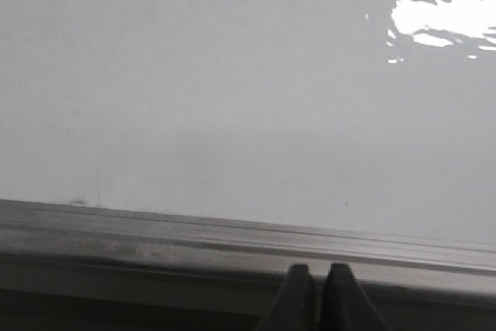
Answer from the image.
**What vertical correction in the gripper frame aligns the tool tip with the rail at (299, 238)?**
down by 2.2 cm

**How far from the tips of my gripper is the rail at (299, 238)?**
approximately 7.1 cm

